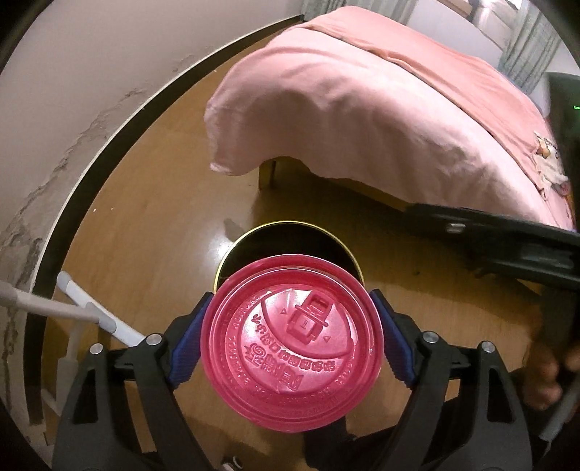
### 5 in — is the pink cover at x=380, y=108 closer than that to the camera?
(A) Yes
(B) No
B

### Between the red plastic cup lid at x=291, y=342 and the point at x=181, y=367, which is nearer the lens?
(A) the point at x=181, y=367
(B) the red plastic cup lid at x=291, y=342
A

### Let me know the depth of the point at x=290, y=103.
(A) 5.1 in
(B) 11.1 in
B

### Distance, the red plastic cup lid at x=291, y=342 to the pink cover at x=380, y=108?
(A) 12.5 in
(B) 8.0 in
A

### Does the point at x=149, y=230 lie farther from the camera than the point at x=219, y=180?
(A) Yes
(B) No
B

